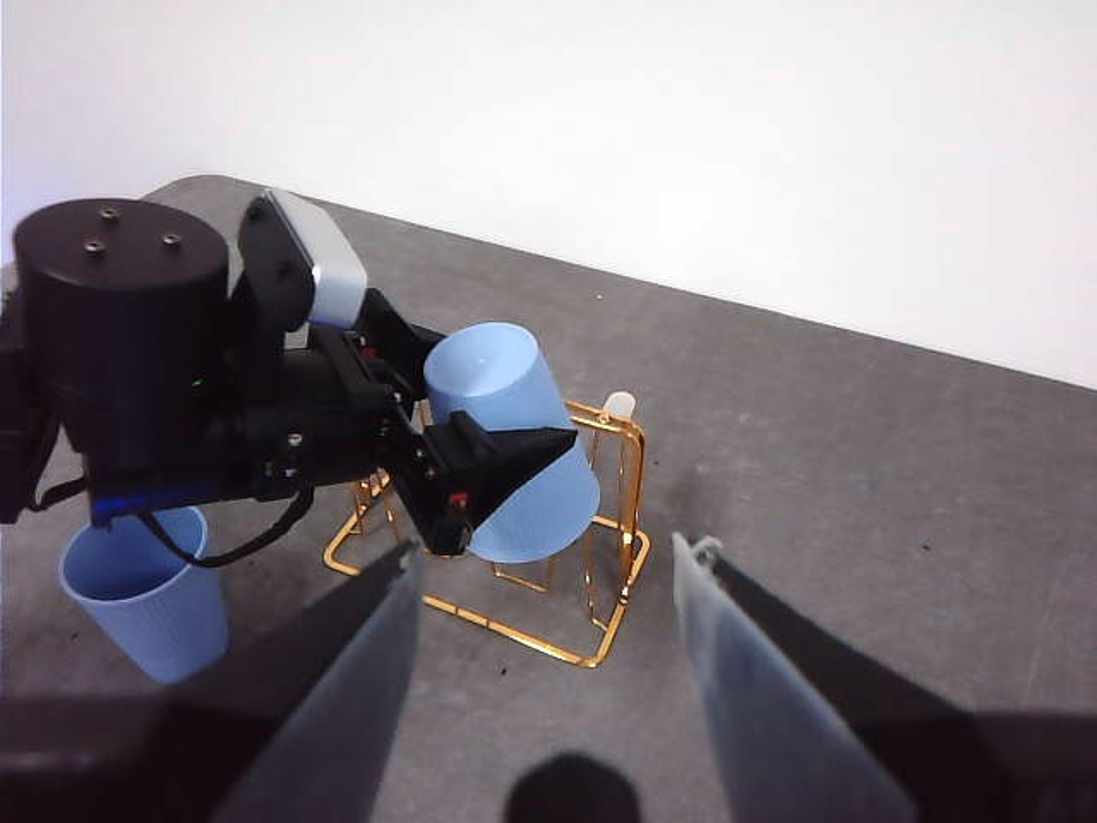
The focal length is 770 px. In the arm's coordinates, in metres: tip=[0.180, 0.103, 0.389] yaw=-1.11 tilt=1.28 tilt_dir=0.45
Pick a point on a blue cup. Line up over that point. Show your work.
Blue cup: at (489, 372)
Going straight down, the gripper lands: below the picture
Gap right in the picture ≈ -0.028 m
Gap up in the picture ≈ 0.185 m
Picture right, in the arm's axes = (cos(yaw), sin(yaw)) = (cos(-1.11), sin(-1.11)) = (0.445, -0.896)
Picture up, in the arm's axes = (-sin(yaw), cos(yaw)) = (0.896, 0.445)
Move = gap right × picture right + gap up × picture up = -0.028 × (0.445, -0.896) + 0.185 × (0.896, 0.445) = (0.153, 0.107) m
New position = tip + move = (0.180, 0.103) + (0.153, 0.107) = (0.333, 0.210) m
Distance to move = √(0.153² + 0.107²) = 0.187 m
Lined up before the move (within 0.02 m)? 0.187 ≥ 0.02, so no
